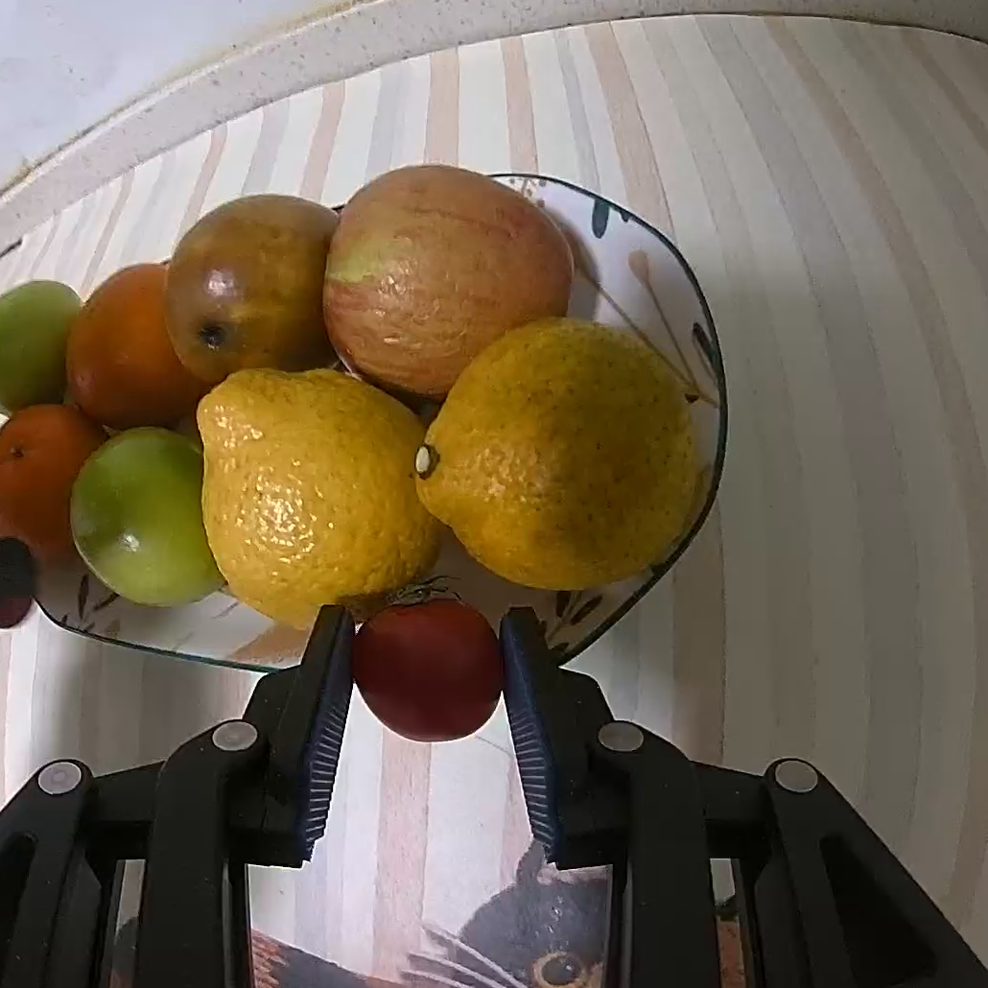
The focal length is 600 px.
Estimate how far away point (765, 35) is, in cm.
19.4
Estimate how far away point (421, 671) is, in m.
0.112
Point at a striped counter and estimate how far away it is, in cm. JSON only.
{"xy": [909, 397], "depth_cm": 13.6}
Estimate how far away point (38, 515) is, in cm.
18.2
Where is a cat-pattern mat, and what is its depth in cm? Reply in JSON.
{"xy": [526, 973], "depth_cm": 12.5}
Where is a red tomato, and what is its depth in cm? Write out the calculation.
Pixel: (427, 670)
Edges: (364, 699), (494, 632)
Size in pixels = sqrt((494 - 364)^2 + (699 - 632)^2) = 146 px
Real size: about 3.0 cm
Depth = focal length * real size / size in pixels = 600 * 3.0 / 146 = 12.3 cm
